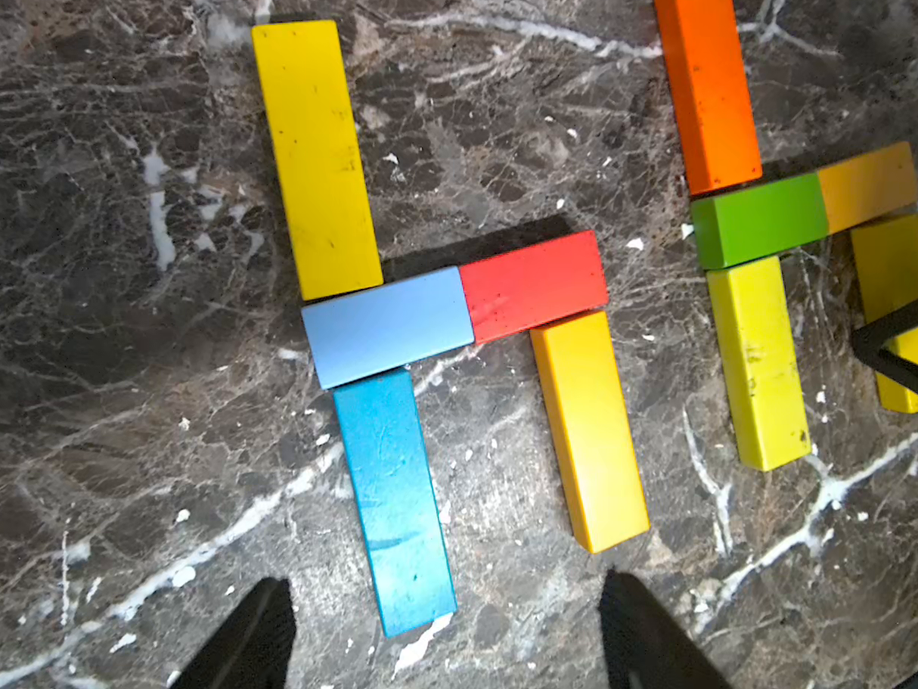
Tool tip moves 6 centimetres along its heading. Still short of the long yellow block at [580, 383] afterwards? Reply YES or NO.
YES.
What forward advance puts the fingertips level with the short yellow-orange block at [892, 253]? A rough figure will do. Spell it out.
Eighteen centimetres.
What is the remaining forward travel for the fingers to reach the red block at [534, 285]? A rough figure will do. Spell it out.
Twelve centimetres.
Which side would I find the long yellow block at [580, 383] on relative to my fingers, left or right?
Right.
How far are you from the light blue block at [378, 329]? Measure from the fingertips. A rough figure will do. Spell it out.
Ten centimetres.
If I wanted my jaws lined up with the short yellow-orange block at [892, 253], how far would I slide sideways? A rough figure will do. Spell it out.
Right: twenty-three centimetres.
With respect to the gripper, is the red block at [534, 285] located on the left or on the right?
Right.
